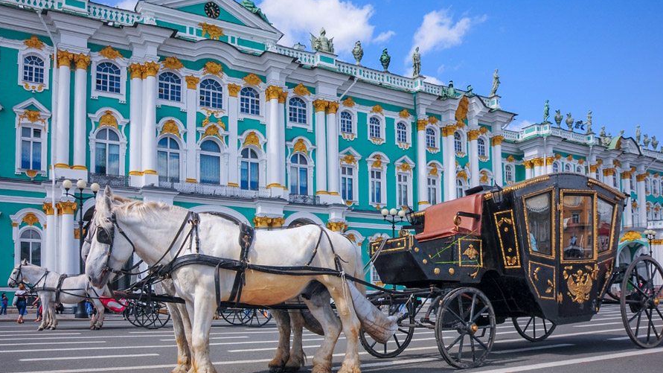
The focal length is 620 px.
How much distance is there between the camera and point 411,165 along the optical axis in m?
37.3

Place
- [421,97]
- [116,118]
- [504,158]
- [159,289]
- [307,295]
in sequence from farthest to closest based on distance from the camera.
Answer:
[504,158]
[421,97]
[116,118]
[159,289]
[307,295]

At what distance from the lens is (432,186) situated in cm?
3800

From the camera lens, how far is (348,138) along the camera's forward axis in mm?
34914

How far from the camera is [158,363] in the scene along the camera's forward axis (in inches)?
349

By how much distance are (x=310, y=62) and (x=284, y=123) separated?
4.16 m

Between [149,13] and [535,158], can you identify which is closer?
[149,13]

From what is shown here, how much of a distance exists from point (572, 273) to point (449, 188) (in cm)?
2848

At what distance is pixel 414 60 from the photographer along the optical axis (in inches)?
1516

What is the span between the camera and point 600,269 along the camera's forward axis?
10141mm

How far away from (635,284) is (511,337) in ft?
9.63

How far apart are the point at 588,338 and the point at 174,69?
22873 mm

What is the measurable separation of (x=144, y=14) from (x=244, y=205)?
1021 cm

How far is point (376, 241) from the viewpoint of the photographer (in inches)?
380

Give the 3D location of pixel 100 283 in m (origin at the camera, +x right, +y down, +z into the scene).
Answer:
(-2.50, 1.04, 6.62)

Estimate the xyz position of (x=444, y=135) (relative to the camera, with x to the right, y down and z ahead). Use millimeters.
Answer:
(7089, -3219, 38604)

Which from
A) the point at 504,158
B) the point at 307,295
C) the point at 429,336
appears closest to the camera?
the point at 307,295

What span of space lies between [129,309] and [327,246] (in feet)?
47.4

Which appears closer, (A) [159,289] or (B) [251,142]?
(A) [159,289]

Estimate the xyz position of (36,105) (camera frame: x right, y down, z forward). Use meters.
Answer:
(-12.59, -3.46, 26.15)

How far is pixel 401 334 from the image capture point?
13.5 m

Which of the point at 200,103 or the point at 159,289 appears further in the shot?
the point at 200,103

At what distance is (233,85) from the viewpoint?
30695mm
